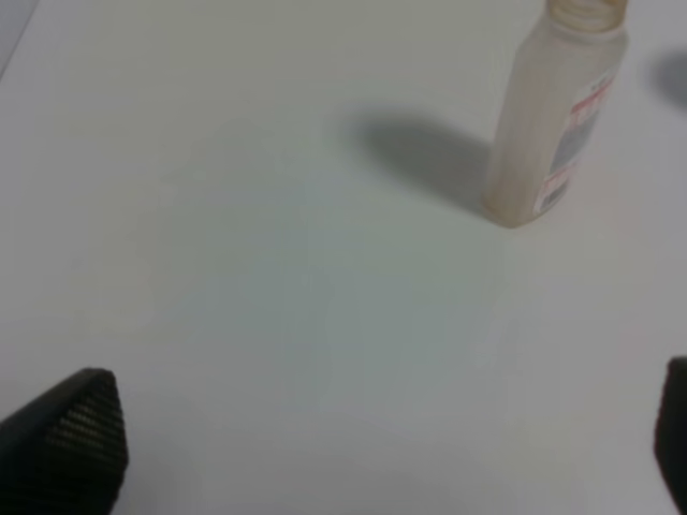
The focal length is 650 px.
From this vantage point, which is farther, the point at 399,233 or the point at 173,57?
the point at 173,57

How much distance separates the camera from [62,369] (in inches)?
13.66

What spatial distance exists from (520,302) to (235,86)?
27.2 centimetres

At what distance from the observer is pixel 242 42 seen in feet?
1.764

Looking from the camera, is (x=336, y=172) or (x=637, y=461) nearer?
(x=637, y=461)

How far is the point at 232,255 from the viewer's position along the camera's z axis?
0.398 meters

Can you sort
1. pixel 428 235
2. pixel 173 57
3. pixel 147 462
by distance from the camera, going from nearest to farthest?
pixel 147 462 < pixel 428 235 < pixel 173 57

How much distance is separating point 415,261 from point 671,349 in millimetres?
147

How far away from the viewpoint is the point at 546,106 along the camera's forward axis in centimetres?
33.9

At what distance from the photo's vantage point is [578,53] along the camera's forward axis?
31.5 cm

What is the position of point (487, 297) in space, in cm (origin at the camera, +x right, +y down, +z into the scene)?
(8.4, 2.5, 37.9)

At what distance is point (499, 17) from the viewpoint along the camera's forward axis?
56.7cm

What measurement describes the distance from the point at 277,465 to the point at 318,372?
0.053 m

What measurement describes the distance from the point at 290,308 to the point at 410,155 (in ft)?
0.499

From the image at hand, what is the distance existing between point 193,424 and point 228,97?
0.864 ft

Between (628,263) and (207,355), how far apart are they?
0.831ft

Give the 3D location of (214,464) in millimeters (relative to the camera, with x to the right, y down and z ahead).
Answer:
(-61, 101, 315)

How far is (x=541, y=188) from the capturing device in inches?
15.28

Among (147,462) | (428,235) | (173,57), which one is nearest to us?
(147,462)

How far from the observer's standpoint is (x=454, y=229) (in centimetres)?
41.3

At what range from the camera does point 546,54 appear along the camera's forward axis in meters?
0.322

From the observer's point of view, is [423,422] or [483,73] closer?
[423,422]

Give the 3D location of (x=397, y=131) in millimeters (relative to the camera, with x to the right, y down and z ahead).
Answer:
(40, -88, 472)
